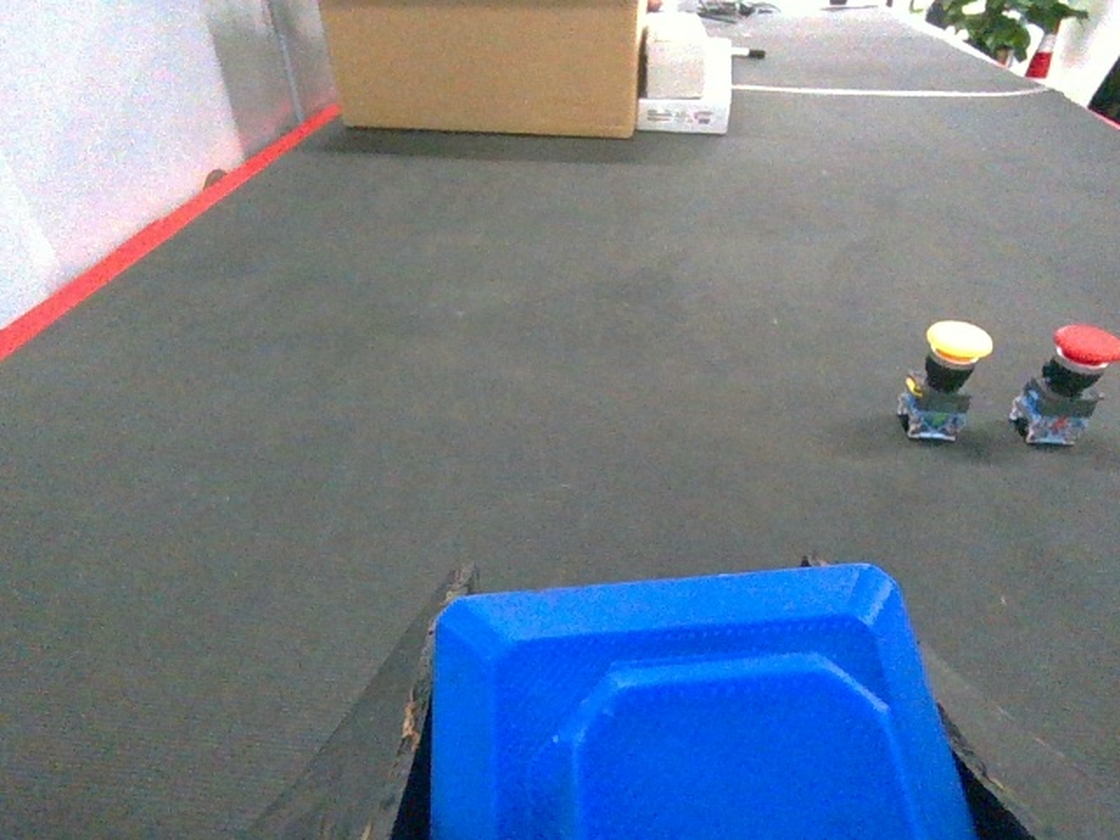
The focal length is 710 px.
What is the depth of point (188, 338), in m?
0.61
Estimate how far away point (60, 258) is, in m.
0.70
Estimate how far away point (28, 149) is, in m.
0.66
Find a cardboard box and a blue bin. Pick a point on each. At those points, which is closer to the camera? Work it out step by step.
Cardboard box: at (706, 114), depth ≈ 106.0 cm
Blue bin: at (756, 704), depth ≈ 6.1 cm
Compare the depths: 6.1 < 106.0
Closer to the camera: blue bin
